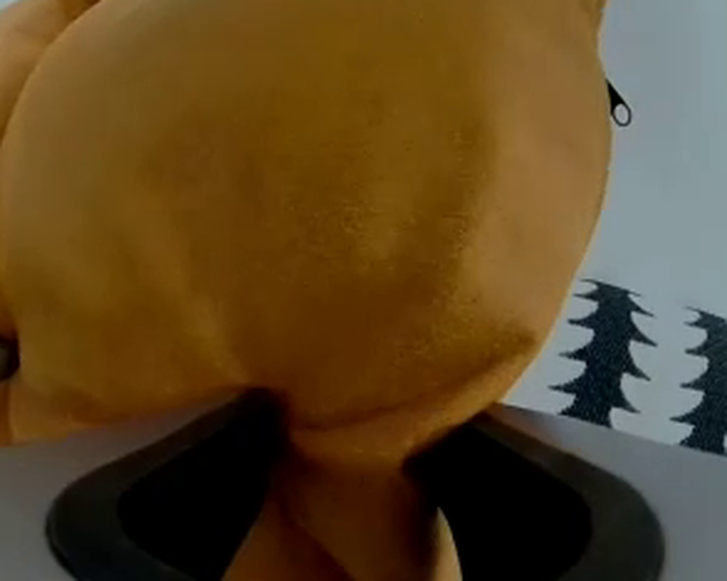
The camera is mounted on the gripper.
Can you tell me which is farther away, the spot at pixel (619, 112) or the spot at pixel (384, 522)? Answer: The spot at pixel (619, 112) is farther.
